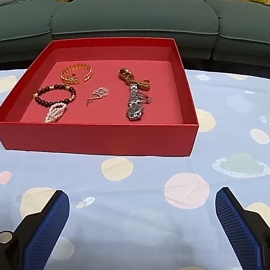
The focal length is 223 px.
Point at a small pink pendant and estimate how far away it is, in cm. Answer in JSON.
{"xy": [98, 93], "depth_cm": 33.8}
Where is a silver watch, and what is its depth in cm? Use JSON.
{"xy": [134, 108], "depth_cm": 30.3}
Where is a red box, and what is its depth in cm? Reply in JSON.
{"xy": [93, 137], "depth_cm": 23.3}
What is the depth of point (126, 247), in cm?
17.7
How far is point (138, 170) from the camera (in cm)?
24.0
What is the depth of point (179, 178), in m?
0.23
